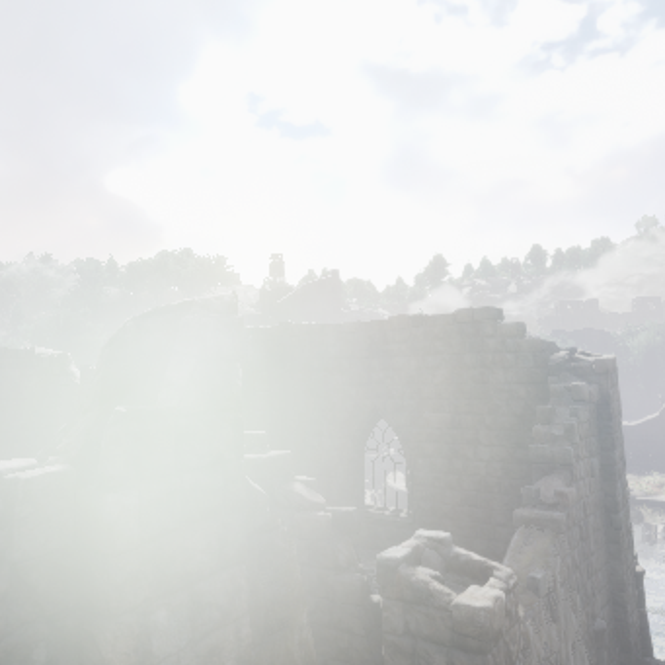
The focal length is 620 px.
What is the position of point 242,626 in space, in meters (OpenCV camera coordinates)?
(-0.67, 2.07, 4.47)

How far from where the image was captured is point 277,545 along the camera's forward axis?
5.40m

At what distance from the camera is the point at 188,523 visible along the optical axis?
13.3ft

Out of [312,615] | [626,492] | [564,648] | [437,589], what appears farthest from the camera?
[626,492]

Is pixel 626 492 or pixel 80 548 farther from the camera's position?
pixel 626 492

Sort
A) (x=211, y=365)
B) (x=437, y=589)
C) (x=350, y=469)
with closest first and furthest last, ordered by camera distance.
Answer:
1. (x=211, y=365)
2. (x=437, y=589)
3. (x=350, y=469)

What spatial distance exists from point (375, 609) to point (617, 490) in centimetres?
915

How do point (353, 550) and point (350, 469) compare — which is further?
point (350, 469)

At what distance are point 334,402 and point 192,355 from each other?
54.4ft

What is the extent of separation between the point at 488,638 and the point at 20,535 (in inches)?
253

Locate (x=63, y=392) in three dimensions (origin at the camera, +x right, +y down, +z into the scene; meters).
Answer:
(-11.63, 2.67, 25.32)

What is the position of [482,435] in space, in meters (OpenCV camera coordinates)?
(3.88, 2.82, 18.33)

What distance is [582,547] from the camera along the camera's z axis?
1466cm

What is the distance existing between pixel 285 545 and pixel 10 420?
71.1ft

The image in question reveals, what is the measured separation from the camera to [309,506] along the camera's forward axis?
9.85m

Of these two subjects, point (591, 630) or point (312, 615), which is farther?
point (591, 630)

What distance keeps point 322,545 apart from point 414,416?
9984 millimetres

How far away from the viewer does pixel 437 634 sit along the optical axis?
836 cm

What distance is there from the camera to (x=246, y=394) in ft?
73.8

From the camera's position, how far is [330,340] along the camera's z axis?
20.8m

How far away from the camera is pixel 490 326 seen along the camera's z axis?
1827 centimetres

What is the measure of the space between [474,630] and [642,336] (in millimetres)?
79812

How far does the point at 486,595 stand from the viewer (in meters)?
8.45
